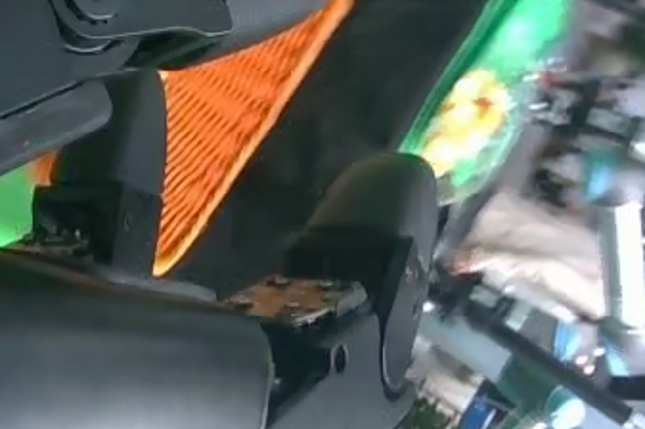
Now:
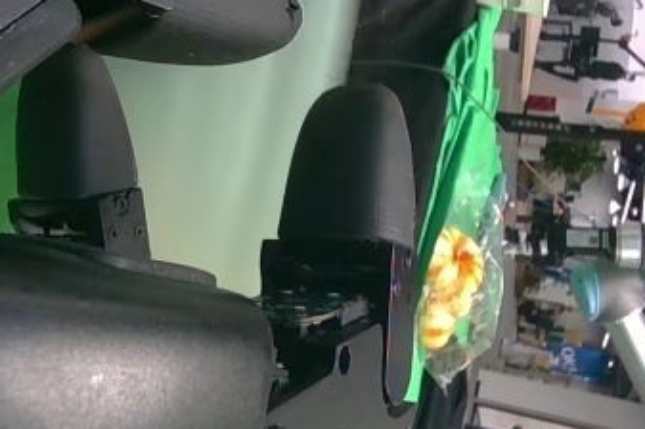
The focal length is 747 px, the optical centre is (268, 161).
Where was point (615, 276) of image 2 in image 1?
[626, 167]
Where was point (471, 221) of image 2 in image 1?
[504, 70]
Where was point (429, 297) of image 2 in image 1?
[435, 132]
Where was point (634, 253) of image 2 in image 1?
out of view
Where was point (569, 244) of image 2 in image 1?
[590, 122]
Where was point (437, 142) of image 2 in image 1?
out of view
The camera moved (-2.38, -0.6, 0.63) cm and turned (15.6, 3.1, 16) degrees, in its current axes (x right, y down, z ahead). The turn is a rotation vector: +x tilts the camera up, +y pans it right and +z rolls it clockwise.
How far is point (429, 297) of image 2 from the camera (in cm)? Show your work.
Same point in image 1: (435, 132)
Lens distortion: small
Corrected for the turn = (435, 132) rotated by (-15.6, -3.1, -16) degrees = (410, 295)
Shift in x = 410 - 429 = -19 px
Pixels from centre = 410 - 268 = 142 px
Depth = (focal length * move right - pixels from centre * move ahead) / shift = (747 * (-2.38) - 142 * 0.63) / (-19) = (-1777.86 - 89.46) / (-19) = -1867.32 / (-19) = 98.3 cm
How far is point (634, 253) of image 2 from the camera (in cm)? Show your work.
Same point in image 1: out of view, so can't triangulate
Depth by eye ~ 111.3 cm
